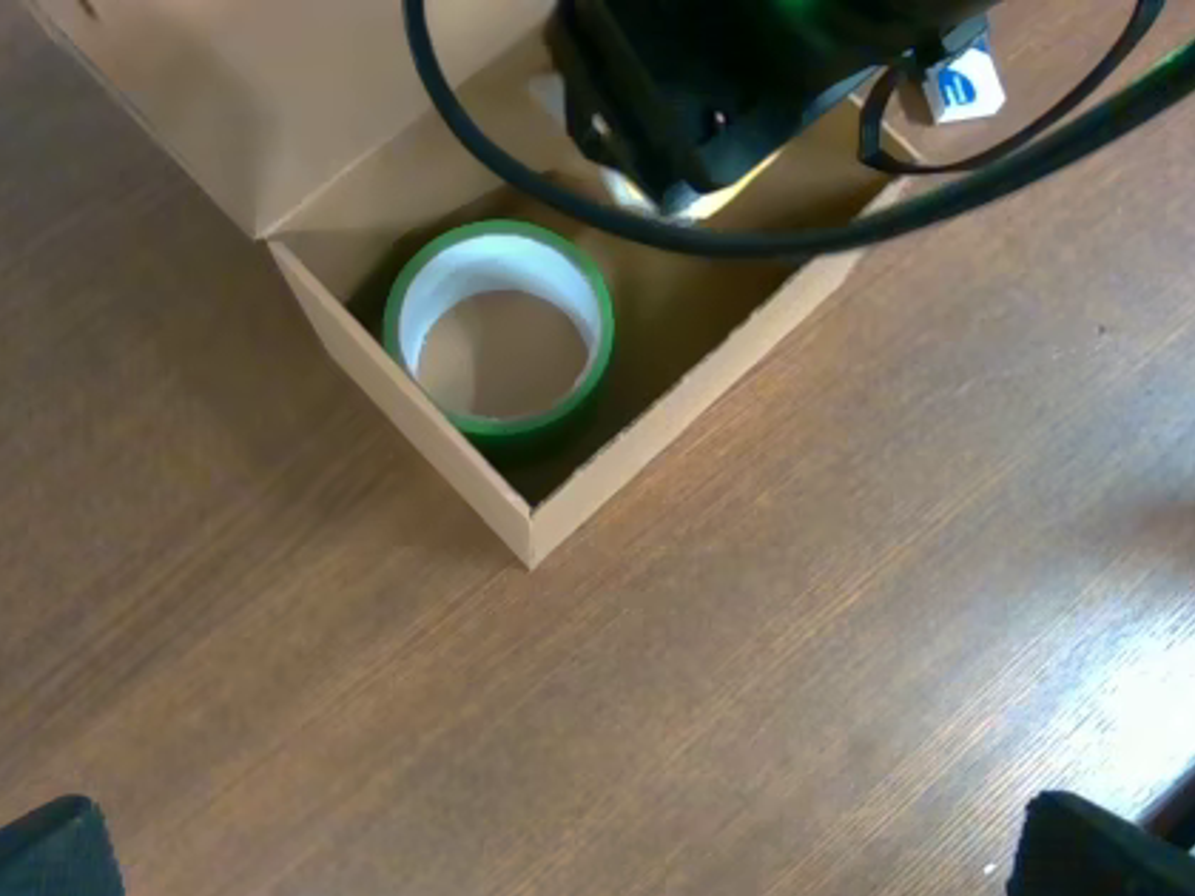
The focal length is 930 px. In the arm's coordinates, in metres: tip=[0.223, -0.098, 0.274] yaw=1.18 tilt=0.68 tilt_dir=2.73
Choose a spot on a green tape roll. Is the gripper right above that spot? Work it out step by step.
Green tape roll: at (496, 254)
Where the gripper would land: (563, 756)
Error right in the picture ≈ -0.030 m
Error up in the picture ≈ 0.205 m
Picture right, in the arm's axes = (cos(yaw), sin(yaw)) = (cos(1.18), sin(1.18)) = (0.381, 0.925)
Picture up, in the arm's axes = (-sin(yaw), cos(yaw)) = (-0.925, 0.381)
Move = error right * picture right + error up * picture up = -0.030 * (0.381, 0.925) + 0.205 * (-0.925, 0.381) = (-0.201, 0.050) m
Target = tip + move = (0.223, -0.098) + (-0.201, 0.050) = (0.022, -0.048) m
Distance to move = sqrt((-0.201)^2 + 0.050^2) = 0.207 m
Lined up (within 0.02 m)? 0.207 >= 0.02, so no
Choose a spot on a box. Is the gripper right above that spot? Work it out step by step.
Box: at (268, 86)
Where the gripper would land: (563, 756)
Error right in the picture ≈ -0.109 m
Error up in the picture ≈ 0.236 m
Picture right, in the arm's axes = (cos(yaw), sin(yaw)) = (cos(1.18), sin(1.18)) = (0.381, 0.925)
Picture up, in the arm's axes = (-sin(yaw), cos(yaw)) = (-0.925, 0.381)
Move = error right * picture right + error up * picture up = -0.109 * (0.381, 0.925) + 0.236 * (-0.925, 0.381) = (-0.260, -0.011) m
Target = tip + move = (0.223, -0.098) + (-0.260, -0.011) = (-0.037, -0.109) m
Distance to move = sqrt((-0.260)^2 + (-0.011)^2) = 0.260 m
Lined up (within 0.02 m)? 0.260 >= 0.02, so no
